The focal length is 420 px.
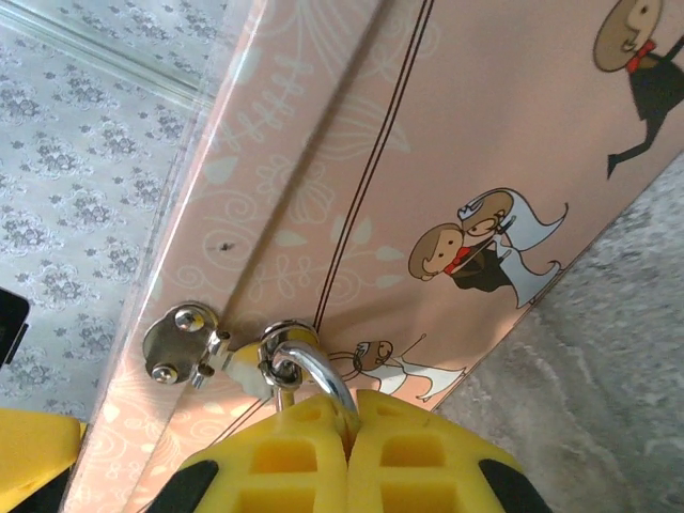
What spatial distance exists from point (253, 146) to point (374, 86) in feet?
0.07

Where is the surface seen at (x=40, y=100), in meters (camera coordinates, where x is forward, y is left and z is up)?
(0.591, 0.434, 0.223)

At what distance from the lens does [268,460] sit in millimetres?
72

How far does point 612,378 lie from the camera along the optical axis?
0.274 ft

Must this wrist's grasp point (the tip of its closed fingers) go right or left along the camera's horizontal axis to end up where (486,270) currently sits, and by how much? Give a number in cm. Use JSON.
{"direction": "right", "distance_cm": 3.1}

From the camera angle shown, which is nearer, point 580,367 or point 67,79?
point 580,367

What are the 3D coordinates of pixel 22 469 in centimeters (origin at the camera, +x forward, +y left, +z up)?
(12.5, 9.7, -6.4)

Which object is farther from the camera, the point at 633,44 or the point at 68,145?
the point at 68,145

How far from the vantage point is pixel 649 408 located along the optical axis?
0.08m

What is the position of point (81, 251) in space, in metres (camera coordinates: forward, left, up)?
(0.591, 0.374, 0.008)

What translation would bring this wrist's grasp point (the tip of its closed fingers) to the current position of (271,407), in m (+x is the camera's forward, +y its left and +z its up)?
(0.010, 0.019, -0.002)

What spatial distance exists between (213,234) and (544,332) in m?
0.08

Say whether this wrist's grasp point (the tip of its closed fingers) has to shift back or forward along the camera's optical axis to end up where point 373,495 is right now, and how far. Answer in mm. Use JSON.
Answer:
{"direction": "back", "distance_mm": 38}

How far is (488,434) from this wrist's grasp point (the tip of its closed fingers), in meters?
0.04

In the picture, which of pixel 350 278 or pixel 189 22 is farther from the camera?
pixel 189 22

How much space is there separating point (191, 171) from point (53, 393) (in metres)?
0.64

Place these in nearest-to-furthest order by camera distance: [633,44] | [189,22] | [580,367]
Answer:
[633,44]
[580,367]
[189,22]

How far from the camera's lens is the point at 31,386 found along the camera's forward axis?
54.3 centimetres

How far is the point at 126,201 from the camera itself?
630 mm

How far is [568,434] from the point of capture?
8.8 centimetres

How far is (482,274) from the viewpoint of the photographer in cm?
9.2

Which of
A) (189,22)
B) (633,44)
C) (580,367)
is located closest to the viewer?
(633,44)

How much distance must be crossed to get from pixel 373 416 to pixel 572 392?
0.04 m

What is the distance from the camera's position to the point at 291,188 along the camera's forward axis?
69 millimetres

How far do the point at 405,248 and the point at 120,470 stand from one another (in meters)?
0.09

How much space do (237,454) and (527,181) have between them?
7.1cm

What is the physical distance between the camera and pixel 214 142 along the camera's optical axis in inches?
2.39
